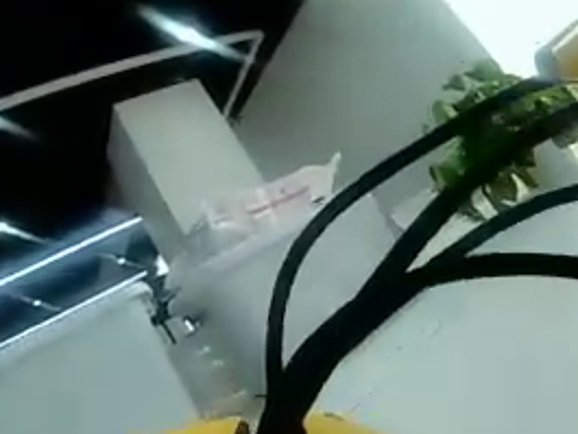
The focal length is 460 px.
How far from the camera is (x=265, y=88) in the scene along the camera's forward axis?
4001 mm

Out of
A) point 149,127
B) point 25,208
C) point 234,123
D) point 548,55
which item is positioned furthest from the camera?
point 234,123

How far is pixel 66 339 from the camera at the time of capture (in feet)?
1.921

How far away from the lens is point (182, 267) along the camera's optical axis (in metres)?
0.882

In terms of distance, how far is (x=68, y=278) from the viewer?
181.74 inches

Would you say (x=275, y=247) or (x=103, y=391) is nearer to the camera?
(x=103, y=391)

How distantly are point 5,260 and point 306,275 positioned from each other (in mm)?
4343

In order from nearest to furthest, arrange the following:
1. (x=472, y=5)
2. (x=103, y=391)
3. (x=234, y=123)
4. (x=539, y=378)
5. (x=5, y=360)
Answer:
(x=539, y=378), (x=5, y=360), (x=103, y=391), (x=472, y=5), (x=234, y=123)

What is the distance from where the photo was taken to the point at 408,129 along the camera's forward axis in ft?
9.789

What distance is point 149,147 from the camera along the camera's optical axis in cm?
303.4

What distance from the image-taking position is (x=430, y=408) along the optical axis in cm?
34.4

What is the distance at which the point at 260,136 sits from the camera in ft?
14.128

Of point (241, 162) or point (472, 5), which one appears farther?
point (241, 162)

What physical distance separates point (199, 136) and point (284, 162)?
1138 mm

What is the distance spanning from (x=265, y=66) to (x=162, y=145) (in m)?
1.330

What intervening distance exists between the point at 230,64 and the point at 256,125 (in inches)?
32.08

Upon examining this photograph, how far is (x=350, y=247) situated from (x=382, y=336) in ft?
0.588

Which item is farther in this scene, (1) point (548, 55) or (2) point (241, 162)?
(2) point (241, 162)

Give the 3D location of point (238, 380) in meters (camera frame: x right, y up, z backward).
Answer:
(-0.090, -0.300, -0.803)

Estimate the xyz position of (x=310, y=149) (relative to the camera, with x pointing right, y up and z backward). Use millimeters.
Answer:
(185, 566, -3843)

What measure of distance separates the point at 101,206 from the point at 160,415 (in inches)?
160.30

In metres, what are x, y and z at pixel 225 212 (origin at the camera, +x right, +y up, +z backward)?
(-0.105, 0.007, -0.762)

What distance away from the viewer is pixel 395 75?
9.446 ft
